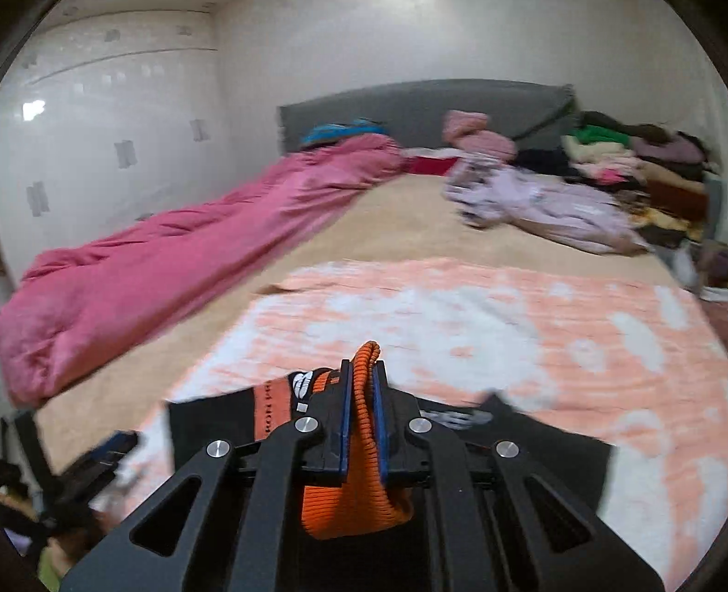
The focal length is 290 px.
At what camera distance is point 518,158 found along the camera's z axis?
4.389ft

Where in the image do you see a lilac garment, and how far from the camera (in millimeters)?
(549, 208), 693 millimeters

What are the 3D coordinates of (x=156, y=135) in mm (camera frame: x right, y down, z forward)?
(-1692, -1314, 1561)

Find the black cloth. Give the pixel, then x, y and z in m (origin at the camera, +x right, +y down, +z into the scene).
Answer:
[541,452], at (0.173, 0.152, 0.205)

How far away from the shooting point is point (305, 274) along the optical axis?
1.975 ft

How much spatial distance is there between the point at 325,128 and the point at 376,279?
1664 millimetres

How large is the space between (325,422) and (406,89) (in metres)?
2.085

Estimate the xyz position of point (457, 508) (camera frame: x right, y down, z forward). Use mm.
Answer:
(21, 47, 47)

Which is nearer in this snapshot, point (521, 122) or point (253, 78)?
point (521, 122)

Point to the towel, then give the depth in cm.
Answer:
(457,318), 41.7 cm

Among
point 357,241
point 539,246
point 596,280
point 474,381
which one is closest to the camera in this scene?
point 474,381

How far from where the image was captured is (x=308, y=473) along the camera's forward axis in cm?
6.5

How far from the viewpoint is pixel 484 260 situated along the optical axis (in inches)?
22.43

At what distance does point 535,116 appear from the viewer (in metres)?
1.289

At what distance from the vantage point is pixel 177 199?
76.03 inches

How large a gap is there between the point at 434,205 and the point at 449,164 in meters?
0.640

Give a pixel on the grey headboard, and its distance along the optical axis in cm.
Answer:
(424,110), 155.2 cm

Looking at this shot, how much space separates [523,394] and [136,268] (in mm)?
833

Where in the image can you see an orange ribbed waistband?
[364, 439]

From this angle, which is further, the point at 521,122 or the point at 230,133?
the point at 230,133

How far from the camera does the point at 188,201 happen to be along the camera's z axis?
204.7cm

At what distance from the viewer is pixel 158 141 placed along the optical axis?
63.14 inches
